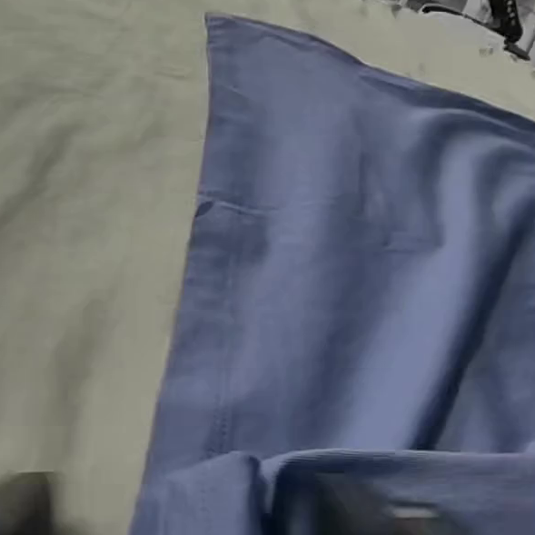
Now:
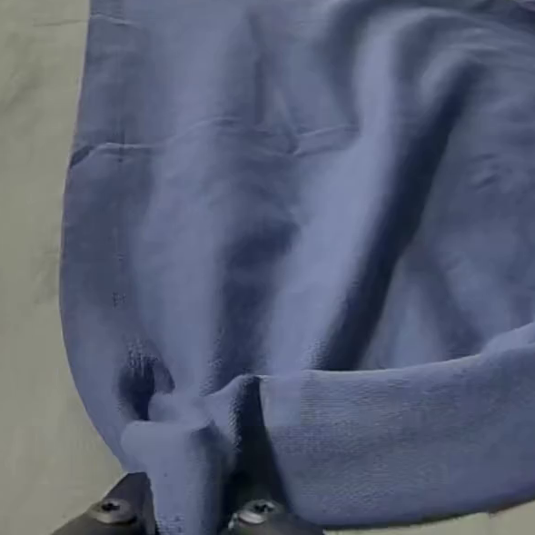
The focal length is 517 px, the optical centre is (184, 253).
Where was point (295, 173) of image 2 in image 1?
[387, 265]
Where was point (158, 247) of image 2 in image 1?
[273, 309]
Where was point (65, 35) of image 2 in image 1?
[187, 91]
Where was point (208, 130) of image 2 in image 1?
[317, 214]
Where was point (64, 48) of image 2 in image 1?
[187, 103]
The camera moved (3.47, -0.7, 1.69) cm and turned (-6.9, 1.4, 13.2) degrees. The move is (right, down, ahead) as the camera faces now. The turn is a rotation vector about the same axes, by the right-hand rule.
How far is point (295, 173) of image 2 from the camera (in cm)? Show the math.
Match in image 1: (387, 265)
Lens distortion: too large to triangulate
Depth: about 19.0 cm
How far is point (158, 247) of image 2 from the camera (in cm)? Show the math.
Match in image 1: (273, 309)
Lens distortion: small
Corrected for the turn = (273, 309) rotated by (6.9, -1.4, -13.2) degrees = (263, 227)
Disparity in x = 263 - 158 = 105 px
Pixels from centre = 263 - 184 = 79 px
Depth = (focal length * move right - pixels from centre * move ahead) / disparity = (517 * 3.47 - 79 * 1.69) / 105 = (1793.99 - 133.51) / 105 = 1660.48 / 105 = 15.8 cm
